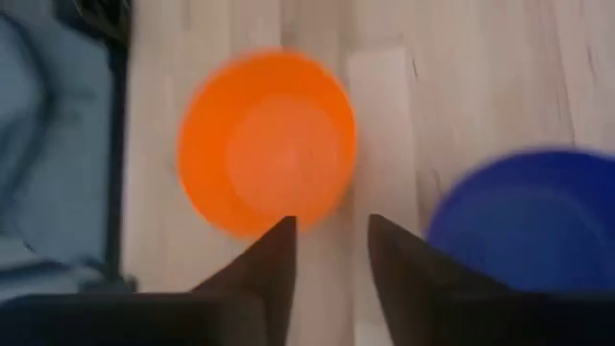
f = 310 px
How far must you still advance to be level with the blue bowl at <533, 216>?
6.5 centimeters forward.

Relative to my fingertips, how far to the side is the blue bowl at <533, 216>?
12.2 centimeters to the right, more or less.

